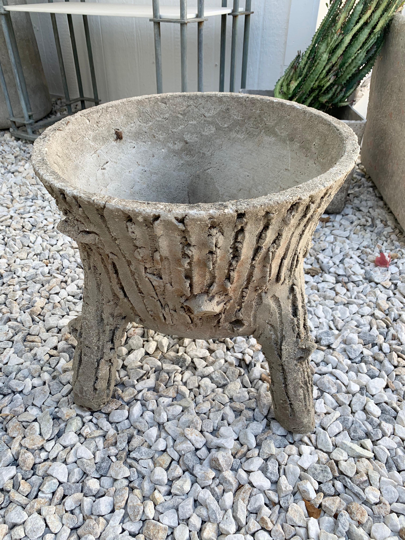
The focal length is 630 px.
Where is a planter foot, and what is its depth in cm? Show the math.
Position in the image: (96, 339)
Opposite edges: (93, 410), (97, 257)
Size in pixels = sqrt((97 - 93)^2 + (410 - 257)^2) = 153 px
True size ≈ 23.7 cm
Distance = focal length * true size / size in pixels = 630 * 23.7 / 153 = 97.6 cm
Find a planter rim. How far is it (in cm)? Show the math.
Position in the image: (196, 208)
Opposite edges: (34, 167), (355, 159)
Size in pixels = sqrt((355 - 34)^2 + (167 - 159)^2) = 321 px
True size ≈ 40.6 cm
Distance = focal length * true size / size in pixels = 630 * 40.6 / 321 = 79.7 cm
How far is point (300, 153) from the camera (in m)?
1.011
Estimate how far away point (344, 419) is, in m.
1.041
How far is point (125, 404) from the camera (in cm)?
106.5
